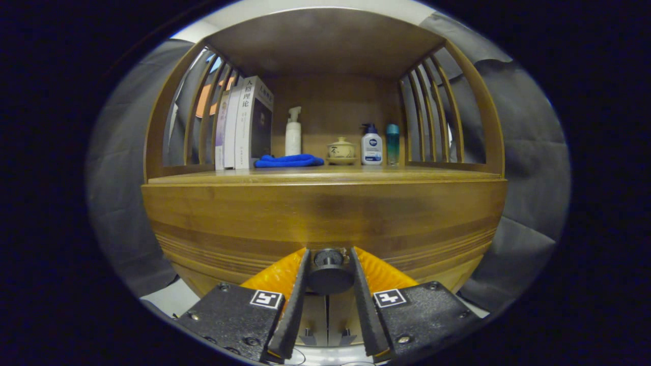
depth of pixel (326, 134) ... 19 in
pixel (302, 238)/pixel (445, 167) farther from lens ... pixel (445, 167)
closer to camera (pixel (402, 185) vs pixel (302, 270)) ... pixel (302, 270)
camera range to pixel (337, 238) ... 5 in
